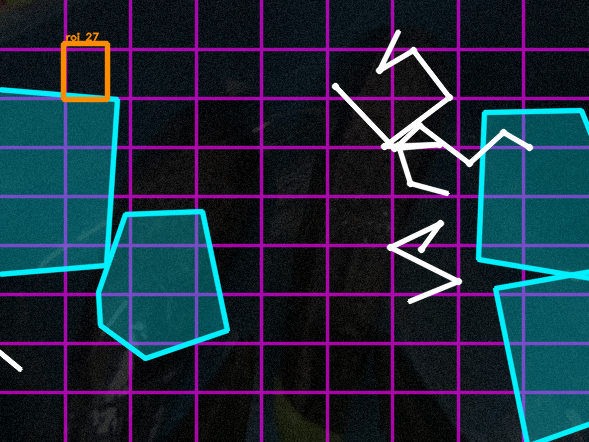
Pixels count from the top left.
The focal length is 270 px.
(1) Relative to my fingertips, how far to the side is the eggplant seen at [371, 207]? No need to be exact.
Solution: 2 cm to the right
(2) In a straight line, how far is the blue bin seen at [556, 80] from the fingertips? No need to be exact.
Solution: 11 cm
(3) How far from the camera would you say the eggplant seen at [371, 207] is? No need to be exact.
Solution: 9 cm
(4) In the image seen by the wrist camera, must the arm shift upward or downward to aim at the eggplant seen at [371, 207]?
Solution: Up
